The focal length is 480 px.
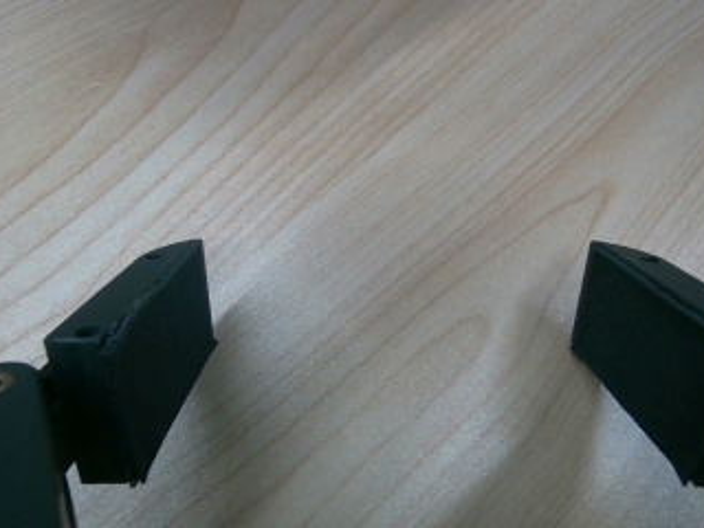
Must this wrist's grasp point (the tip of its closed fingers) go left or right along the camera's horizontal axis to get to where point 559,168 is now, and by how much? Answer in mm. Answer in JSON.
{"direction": "right", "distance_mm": 43}

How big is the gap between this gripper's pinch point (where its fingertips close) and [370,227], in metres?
0.013

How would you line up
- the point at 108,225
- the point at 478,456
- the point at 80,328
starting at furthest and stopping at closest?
the point at 108,225, the point at 478,456, the point at 80,328

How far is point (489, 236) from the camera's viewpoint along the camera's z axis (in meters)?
0.114

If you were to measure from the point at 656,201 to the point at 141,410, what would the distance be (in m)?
0.123

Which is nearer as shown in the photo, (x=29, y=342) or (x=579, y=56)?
(x=29, y=342)

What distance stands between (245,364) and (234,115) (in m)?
0.070

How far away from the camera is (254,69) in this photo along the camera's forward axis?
138mm

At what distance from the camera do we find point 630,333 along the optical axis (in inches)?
3.09

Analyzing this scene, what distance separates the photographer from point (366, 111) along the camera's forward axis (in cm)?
13.1

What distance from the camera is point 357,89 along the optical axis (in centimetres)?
13.5

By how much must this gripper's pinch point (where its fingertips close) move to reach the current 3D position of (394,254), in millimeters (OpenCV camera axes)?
(0, -4, 1)

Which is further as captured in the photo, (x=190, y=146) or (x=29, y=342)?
(x=190, y=146)

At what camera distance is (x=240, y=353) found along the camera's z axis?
0.102m

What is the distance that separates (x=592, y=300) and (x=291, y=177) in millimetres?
75

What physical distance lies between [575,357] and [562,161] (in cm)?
5.2

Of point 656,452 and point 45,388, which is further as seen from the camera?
point 656,452

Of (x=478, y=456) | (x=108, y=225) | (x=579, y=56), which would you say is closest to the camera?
(x=478, y=456)

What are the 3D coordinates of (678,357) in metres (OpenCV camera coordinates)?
(0.047, 0.014, 0.069)

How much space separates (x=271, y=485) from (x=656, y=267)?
0.079m

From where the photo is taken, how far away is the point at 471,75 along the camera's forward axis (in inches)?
5.39

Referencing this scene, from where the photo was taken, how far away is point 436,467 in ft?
0.301

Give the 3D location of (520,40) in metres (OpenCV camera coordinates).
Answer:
(0.051, -0.068, 0.144)

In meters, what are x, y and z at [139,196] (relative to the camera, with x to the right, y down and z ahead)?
(-0.053, -0.017, 0.120)

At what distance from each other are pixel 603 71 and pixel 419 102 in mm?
56

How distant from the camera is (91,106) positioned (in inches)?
5.23

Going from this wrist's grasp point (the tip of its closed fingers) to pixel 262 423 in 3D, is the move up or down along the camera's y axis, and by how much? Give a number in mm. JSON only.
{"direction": "down", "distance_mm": 30}
